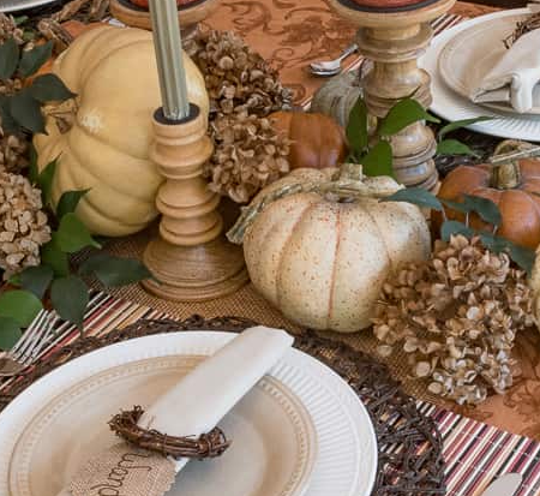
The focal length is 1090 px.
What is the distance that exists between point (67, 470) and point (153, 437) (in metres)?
0.07

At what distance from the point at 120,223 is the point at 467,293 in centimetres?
32

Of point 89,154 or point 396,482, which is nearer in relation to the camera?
point 396,482

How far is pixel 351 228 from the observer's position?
2.58 feet

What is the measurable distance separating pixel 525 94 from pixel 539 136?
0.04 meters

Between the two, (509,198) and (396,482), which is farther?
(509,198)

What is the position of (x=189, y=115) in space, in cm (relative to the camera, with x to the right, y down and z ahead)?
(-6, -10, 85)

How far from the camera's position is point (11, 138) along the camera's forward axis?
915 mm

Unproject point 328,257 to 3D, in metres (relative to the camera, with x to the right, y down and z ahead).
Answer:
(0.04, 0.01, 0.79)

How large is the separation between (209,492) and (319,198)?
24 centimetres

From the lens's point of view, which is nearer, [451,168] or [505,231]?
[505,231]

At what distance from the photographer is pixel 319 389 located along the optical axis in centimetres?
74

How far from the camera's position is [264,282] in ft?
2.69

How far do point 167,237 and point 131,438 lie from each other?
0.85 ft

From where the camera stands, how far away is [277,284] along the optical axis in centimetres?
81

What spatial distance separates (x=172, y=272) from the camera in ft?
2.92

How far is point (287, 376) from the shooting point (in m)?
0.75

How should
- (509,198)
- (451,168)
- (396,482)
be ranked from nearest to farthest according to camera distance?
(396,482)
(509,198)
(451,168)

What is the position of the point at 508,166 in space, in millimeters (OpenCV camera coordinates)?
(181, -62, 833)

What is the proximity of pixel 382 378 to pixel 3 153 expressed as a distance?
1.24 ft

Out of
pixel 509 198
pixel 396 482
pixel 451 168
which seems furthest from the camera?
pixel 451 168

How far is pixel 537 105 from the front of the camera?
3.42 feet

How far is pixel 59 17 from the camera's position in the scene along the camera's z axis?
1211mm
